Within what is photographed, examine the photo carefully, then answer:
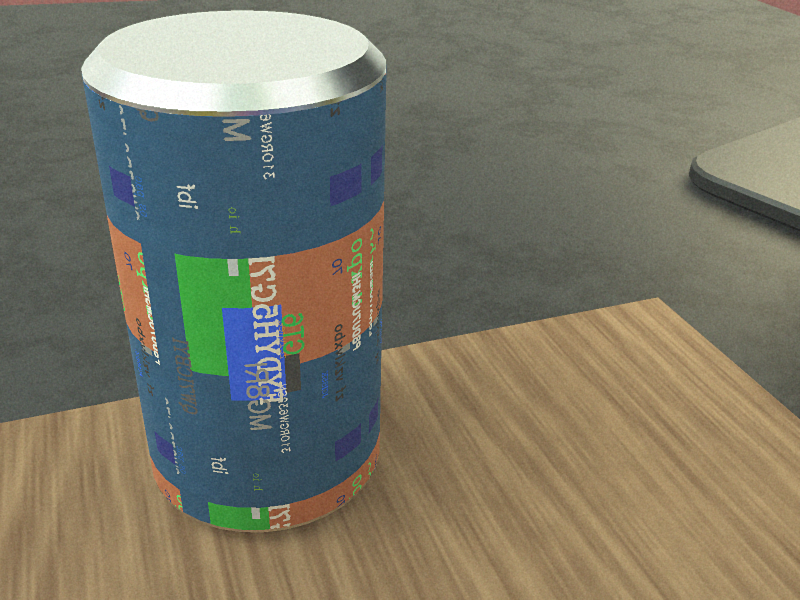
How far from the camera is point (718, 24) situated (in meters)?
0.715

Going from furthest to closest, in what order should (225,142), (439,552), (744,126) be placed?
(744,126) → (439,552) → (225,142)

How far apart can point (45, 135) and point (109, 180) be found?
1.050 ft

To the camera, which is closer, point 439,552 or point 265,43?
point 265,43

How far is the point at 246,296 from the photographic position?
18.0 cm

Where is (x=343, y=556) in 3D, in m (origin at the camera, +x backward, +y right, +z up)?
(-0.217, -0.015, -0.067)

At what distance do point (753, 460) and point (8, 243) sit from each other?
0.992 feet

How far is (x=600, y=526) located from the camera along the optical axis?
22.8 cm

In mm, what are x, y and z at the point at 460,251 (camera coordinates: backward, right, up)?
(-361, 26, 21)

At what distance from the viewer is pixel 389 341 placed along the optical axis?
11.91 inches

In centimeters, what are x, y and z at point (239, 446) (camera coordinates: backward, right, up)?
(-20.2, -3.9, -3.6)

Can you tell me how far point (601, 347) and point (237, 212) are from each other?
172mm

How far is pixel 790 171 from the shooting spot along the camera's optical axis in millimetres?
420

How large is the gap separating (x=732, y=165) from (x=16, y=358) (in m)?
0.343

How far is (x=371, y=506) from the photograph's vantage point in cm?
23.2

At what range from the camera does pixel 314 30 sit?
193 mm

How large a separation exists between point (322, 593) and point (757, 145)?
0.358m

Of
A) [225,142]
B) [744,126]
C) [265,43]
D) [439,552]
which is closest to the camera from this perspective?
[225,142]

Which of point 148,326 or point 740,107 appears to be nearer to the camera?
point 148,326

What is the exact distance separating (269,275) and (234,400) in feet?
0.114

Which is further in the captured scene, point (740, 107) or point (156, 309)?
point (740, 107)

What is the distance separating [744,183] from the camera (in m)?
0.406

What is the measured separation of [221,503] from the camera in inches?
8.40
